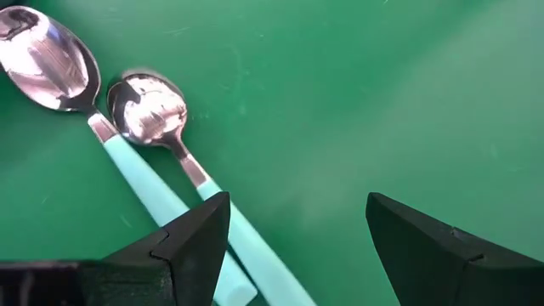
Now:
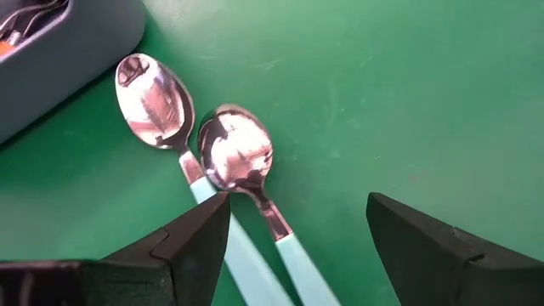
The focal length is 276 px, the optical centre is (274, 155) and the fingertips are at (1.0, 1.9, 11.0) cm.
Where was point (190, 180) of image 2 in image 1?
[103, 139]
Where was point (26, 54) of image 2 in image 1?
out of view
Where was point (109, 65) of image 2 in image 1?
out of view
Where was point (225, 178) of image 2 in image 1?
[141, 136]
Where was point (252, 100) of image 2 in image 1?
[160, 64]
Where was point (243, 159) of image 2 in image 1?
[157, 118]
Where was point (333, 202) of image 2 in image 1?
[244, 151]
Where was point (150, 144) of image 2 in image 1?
[51, 108]
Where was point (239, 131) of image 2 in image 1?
[151, 94]
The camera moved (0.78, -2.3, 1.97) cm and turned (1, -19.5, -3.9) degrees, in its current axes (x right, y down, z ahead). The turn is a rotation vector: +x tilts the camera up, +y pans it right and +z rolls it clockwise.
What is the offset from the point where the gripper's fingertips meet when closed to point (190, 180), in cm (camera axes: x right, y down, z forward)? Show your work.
Same point in image 1: (103, 139)
Lens distortion: small
Without the rotation = (103, 139) rotated by (-1, 19.5, 3.9) degrees = (215, 138)
Disparity in y = 138 - 180 = -42 px
Pixels from centre = 138 - 155 = -17 px
Depth = (focal length × move down - pixels from centre × move ahead) / disparity = (276 × (-2.3) - (-17) × 1.97) / (-42) = (-634.8 - (-33.49)) / (-42) = -601.31 / (-42) = 14.3 cm
Right of the camera = (x - centre x) × depth / focal length = (190 - 274) × 14.3 / 276 = -4.4 cm
Down from the camera = (y - centre y) × depth / focal length = (180 - 155) × 14.3 / 276 = 1.3 cm
From the fingertips = (right, down, depth) - fingertips = (-4.4, 1.3, 14.3) - (1.0, 1.9, 11.0) = (-5.4, -0.6, 3.3) cm
Would closing now pinch that exact spot? no
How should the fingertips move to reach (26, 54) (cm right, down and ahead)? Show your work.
Same point in image 1: out of view, so can't triangulate
Estimated depth ≈ 12.9 cm
Right of the camera = (x - centre x) × depth / focal length = (26 - 274) × 12.9 / 276 = -11.6 cm
Down from the camera = (y - centre y) × depth / focal length = (54 - 155) × 12.9 / 276 = -4.7 cm
From the fingertips = (right, down, depth) - fingertips = (-11.6, -4.7, 12.9) - (1.0, 1.9, 11.0) = (-12.6, -6.6, 1.9) cm
Would closing now pinch that exact spot? no
